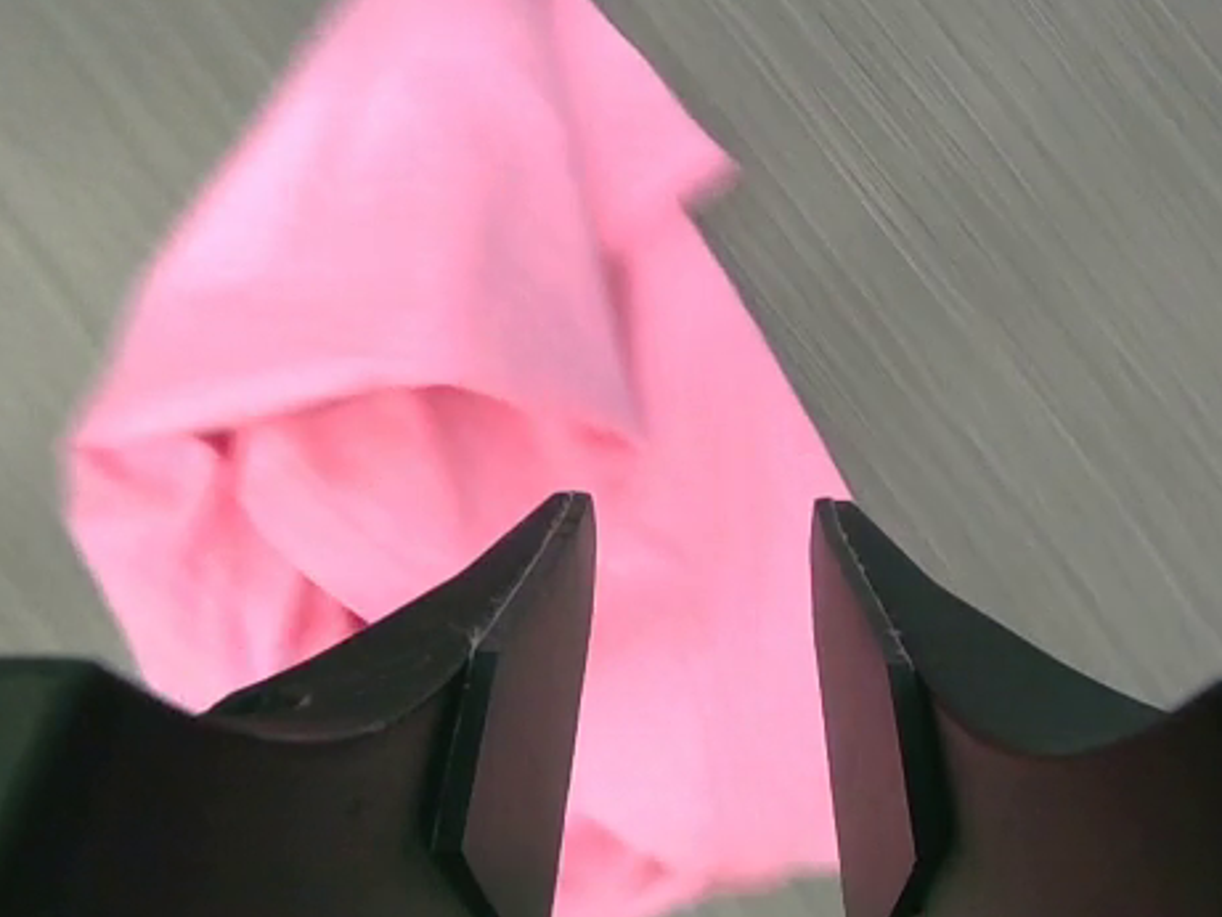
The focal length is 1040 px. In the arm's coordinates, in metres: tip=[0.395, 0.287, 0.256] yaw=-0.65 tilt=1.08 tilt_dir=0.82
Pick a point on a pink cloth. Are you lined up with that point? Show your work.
Pink cloth: at (438, 308)
Going straight down, the gripper lands at: (587, 564)
Gap right in the image ≈ -0.050 m
Gap up in the image ≈ 0.070 m
Image right, in the arm's axes = (cos(yaw), sin(yaw)) = (cos(-0.65), sin(-0.65)) = (0.796, -0.605)
Image up, in the arm's axes = (-sin(yaw), cos(yaw)) = (0.605, 0.796)
Move = gap right · image right + gap up · image up = -0.050 · (0.796, -0.605) + 0.070 · (0.605, 0.796) = (0.003, 0.086) m
Target = tip + move = (0.395, 0.287) + (0.003, 0.086) = (0.398, 0.373) m
Length of the move = √(0.003² + 0.086²) = 0.086 m
Lined up (within 0.02 m)? 0.086 ≥ 0.02, so no
